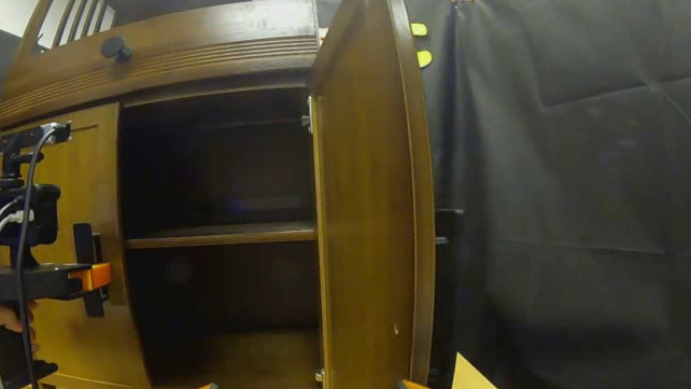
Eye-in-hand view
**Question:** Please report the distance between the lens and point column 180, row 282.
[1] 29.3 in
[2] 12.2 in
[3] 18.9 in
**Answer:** [1]

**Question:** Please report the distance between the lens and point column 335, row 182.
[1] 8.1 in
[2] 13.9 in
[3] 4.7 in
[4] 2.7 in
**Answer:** [2]

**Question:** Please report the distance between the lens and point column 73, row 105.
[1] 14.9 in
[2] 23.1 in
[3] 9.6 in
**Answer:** [1]

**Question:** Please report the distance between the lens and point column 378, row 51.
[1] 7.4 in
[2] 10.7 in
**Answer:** [1]

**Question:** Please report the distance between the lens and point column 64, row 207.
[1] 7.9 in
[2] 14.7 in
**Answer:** [2]

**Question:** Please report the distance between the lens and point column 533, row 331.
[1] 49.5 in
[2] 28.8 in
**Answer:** [2]

